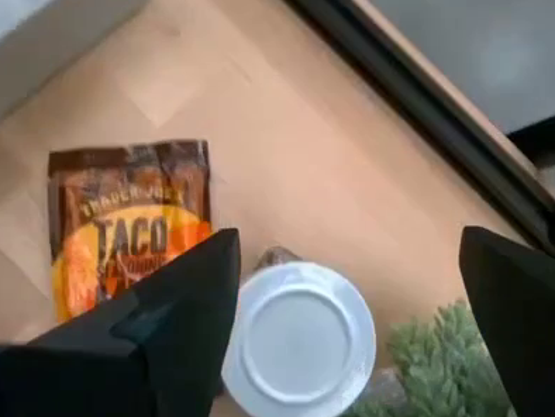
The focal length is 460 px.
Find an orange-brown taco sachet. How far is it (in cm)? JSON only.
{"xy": [128, 234], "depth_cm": 22.3}
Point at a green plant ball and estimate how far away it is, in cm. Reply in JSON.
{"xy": [435, 368], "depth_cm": 15.3}
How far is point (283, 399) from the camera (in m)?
0.125
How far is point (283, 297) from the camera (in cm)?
13.3
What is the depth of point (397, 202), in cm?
24.8
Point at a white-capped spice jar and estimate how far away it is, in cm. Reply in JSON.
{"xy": [297, 331], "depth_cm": 13.0}
